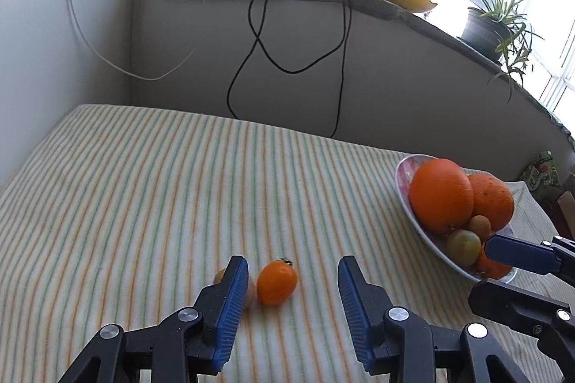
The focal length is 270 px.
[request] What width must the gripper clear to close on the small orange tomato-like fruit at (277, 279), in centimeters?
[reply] 2.8
